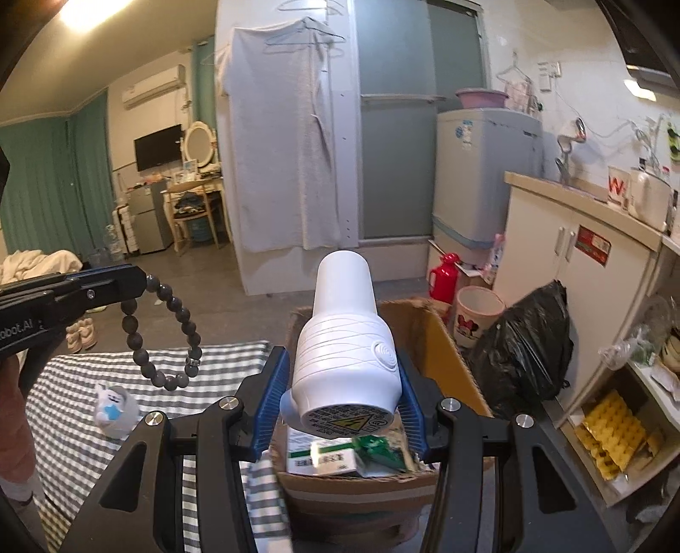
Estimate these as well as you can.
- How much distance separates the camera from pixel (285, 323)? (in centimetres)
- About 136.4 cm
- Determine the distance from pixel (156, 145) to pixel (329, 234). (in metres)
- About 2.627 m
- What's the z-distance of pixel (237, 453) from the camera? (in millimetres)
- About 62 mm
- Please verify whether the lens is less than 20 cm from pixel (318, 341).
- Yes
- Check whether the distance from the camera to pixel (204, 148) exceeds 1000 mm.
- Yes
